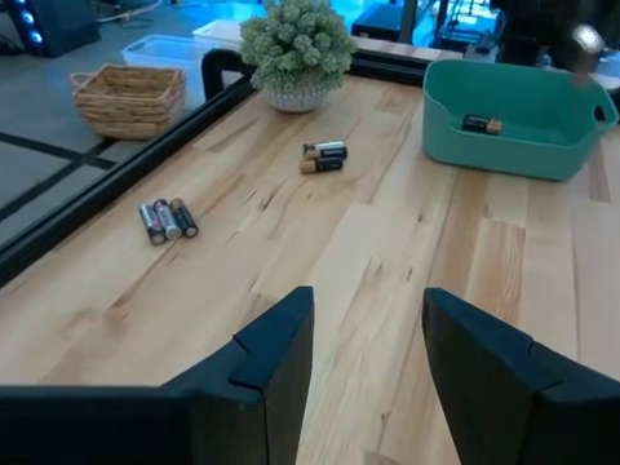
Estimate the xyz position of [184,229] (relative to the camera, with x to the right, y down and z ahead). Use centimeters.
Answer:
(-11.7, -0.3, 39.8)

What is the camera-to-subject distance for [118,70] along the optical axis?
2244 millimetres

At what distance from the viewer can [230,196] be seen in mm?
448

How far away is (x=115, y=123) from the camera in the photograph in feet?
7.028

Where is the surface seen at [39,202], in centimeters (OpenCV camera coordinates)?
(-114.2, -12.8, 182.6)

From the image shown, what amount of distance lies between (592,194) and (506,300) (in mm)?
211

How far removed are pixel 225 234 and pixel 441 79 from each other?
344 mm

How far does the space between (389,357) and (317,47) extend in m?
0.376

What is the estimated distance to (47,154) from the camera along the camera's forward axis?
210.8 cm

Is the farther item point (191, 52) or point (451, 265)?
point (191, 52)

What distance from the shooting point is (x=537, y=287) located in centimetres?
35.0

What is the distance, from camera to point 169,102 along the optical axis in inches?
83.08

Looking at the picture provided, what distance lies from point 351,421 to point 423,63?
60.2cm

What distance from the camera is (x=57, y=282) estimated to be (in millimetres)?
360

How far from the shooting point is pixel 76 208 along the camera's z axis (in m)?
0.412

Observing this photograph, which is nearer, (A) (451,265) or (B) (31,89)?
(A) (451,265)

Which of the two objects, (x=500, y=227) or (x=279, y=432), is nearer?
(x=279, y=432)

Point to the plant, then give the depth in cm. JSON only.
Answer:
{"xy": [297, 49], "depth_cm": 50.4}
